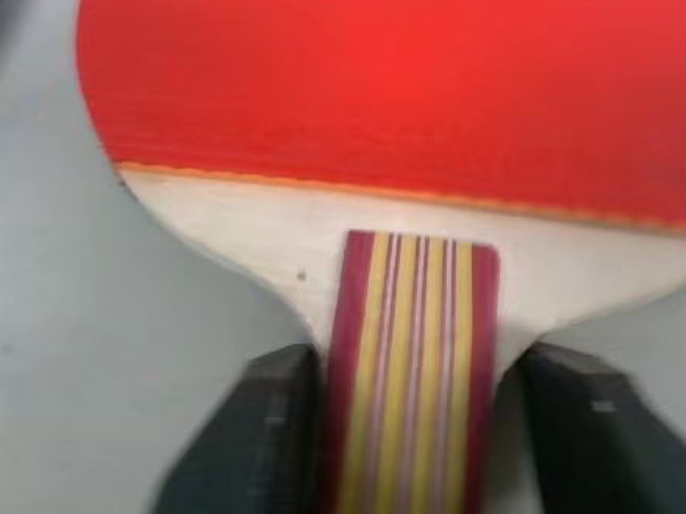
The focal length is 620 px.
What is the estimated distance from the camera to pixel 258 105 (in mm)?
106

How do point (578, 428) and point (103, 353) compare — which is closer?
point (578, 428)

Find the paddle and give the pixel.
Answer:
(449, 91)

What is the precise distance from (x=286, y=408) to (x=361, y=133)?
0.052m

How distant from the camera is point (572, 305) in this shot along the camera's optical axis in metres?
0.093

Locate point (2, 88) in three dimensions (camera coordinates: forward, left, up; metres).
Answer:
(0.128, 0.070, 0.035)

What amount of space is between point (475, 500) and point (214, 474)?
3.6 cm

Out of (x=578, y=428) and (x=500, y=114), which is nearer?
(x=578, y=428)

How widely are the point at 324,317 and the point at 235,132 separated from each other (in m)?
0.036

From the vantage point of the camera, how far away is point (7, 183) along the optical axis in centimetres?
11.9

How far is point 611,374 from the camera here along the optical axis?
7.7cm

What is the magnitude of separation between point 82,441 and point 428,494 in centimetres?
5.7

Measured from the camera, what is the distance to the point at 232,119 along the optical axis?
10.5 cm

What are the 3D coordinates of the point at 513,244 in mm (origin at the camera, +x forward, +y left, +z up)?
(97, -27, 2)

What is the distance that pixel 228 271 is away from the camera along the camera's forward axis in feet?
0.361

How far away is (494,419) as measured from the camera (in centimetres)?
9.5

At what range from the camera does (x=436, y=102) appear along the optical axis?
0.106 metres
